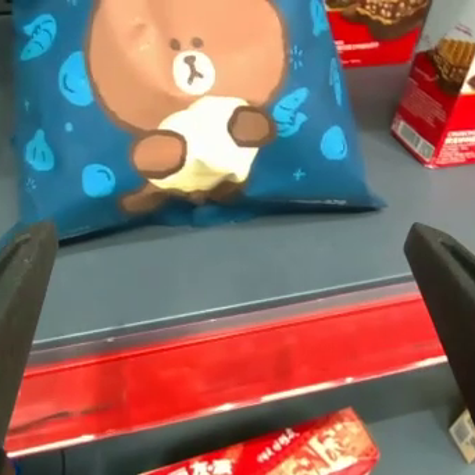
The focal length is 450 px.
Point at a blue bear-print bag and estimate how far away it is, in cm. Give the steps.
Position in the image: (186, 122)
Endpoints: (17, 120), (349, 104)
Size in pixels = sqrt((349 - 17)**2 + (120 - 104)**2) = 332 px
True size ~ 16.7 cm
Depth = focal length * true size / size in pixels = 450 * 16.7 / 332 = 22.6 cm
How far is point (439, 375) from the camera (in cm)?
67.5
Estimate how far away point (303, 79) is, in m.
0.21
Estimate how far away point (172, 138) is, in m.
0.21
